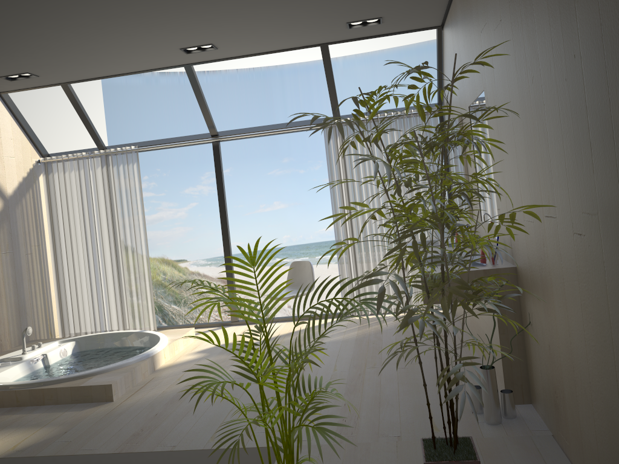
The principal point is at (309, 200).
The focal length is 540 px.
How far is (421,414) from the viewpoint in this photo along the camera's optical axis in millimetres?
3014

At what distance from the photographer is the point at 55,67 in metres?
4.94

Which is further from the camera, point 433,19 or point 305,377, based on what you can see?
point 433,19

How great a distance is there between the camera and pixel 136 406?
3.66 meters

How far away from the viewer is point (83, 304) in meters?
6.04

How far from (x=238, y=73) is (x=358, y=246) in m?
11.6

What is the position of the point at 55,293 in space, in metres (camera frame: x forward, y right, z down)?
(6.11, -2.89, 1.07)

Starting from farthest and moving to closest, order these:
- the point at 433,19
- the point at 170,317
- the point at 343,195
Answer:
1. the point at 170,317
2. the point at 343,195
3. the point at 433,19

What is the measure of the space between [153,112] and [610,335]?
15028 mm

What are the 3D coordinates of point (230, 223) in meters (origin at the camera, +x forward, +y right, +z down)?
(16.00, -2.36, 0.70)

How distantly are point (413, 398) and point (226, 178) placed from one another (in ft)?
43.5

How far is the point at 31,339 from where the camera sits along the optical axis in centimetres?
570

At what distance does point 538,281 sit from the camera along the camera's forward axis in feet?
8.43

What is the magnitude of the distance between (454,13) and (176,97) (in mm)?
12674

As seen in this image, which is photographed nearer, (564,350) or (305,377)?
(564,350)

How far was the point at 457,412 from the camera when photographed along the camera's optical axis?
1.97 metres

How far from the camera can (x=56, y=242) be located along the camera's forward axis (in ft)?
20.0

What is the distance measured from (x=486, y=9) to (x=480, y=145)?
1.36 metres

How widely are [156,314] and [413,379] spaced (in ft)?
41.9

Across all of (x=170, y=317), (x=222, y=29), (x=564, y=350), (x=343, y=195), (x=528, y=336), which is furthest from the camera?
(x=170, y=317)

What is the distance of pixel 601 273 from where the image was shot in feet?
5.79

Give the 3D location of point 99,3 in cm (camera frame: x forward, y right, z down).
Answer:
(364, -143, -133)

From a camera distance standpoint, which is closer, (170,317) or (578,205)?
(578,205)
